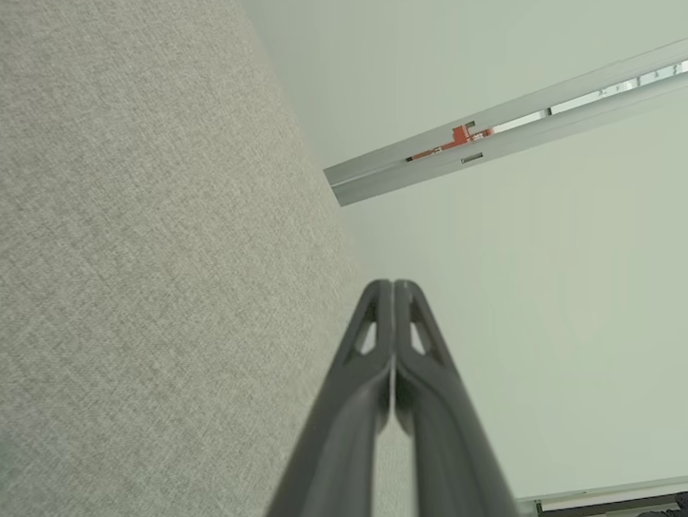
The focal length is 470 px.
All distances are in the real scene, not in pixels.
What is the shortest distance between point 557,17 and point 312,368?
58.6cm

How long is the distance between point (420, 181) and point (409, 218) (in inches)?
2.87

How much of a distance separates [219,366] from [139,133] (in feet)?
0.380

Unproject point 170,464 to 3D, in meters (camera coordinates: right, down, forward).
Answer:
(-0.070, 0.083, 0.190)

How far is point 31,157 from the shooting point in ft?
0.568

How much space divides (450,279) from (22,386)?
2.543 feet

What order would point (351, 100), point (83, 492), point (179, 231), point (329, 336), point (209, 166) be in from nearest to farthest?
point (83, 492), point (179, 231), point (209, 166), point (329, 336), point (351, 100)

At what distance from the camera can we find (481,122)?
70.1 cm

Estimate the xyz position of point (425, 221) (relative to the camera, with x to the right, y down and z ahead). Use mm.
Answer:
(144, -65, 811)

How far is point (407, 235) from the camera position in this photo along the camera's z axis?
2.731ft

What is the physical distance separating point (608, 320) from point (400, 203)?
1.528ft

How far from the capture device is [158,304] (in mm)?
206

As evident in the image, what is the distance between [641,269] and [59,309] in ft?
2.896

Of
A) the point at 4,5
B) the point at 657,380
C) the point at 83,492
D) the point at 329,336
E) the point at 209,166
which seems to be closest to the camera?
the point at 83,492

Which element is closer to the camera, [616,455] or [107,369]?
[107,369]

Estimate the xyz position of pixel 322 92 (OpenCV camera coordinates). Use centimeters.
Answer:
(-3.2, -25.5, 72.3)

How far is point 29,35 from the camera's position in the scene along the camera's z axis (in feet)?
0.609

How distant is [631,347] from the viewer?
879 mm

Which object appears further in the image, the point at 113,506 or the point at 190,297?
the point at 190,297

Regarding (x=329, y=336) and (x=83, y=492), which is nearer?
(x=83, y=492)

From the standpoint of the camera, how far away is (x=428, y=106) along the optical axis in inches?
27.75

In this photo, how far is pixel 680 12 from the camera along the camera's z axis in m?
0.575

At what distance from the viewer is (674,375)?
901mm
